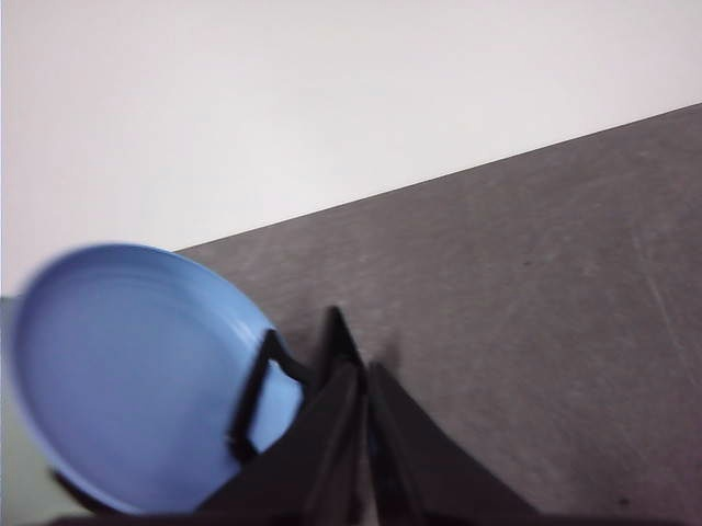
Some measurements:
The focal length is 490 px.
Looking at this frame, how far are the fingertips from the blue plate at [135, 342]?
25.8 cm
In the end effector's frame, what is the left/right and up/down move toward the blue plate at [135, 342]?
15.0 cm left, 9.8 cm down
